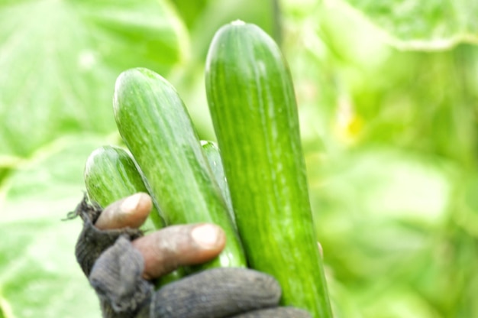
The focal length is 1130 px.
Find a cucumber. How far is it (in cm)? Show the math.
Pixel: (172, 157)
Endpoints: (124, 71), (231, 265)
Span in pixels = sqrt((231 - 124)^2 + (265 - 71)^2) = 222 px
Real span: about 10.5 cm
Distance from the camera = focal length * real span / span in pixels = 1130 * 10.5 / 222 = 53.4 cm
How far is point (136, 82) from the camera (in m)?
0.546
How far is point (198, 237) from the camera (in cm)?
49.9
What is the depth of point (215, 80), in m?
0.526
